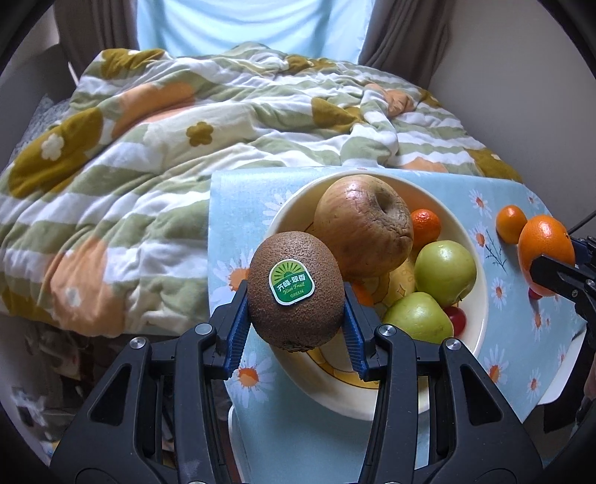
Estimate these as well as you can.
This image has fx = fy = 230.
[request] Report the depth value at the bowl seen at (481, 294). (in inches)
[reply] 5.9 in
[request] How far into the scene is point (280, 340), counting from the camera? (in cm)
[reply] 9.2 cm
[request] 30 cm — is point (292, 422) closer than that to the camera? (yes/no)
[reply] yes
